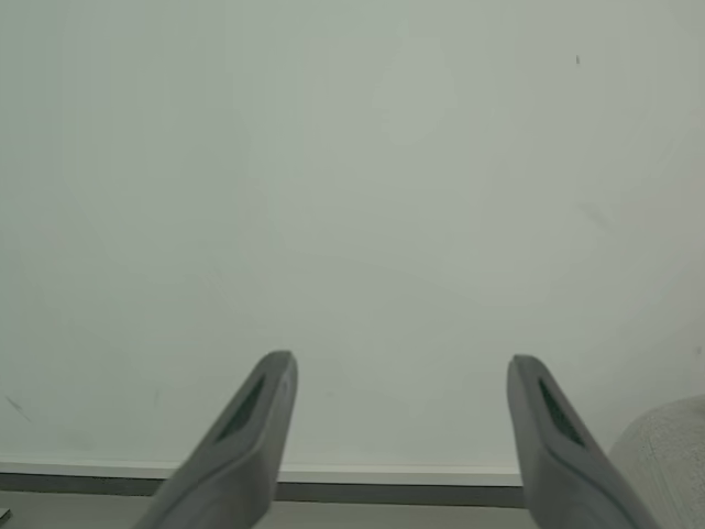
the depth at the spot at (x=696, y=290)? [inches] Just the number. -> 23.1
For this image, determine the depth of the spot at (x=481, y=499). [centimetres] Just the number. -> 75.2
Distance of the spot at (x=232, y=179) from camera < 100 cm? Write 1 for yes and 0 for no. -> 1
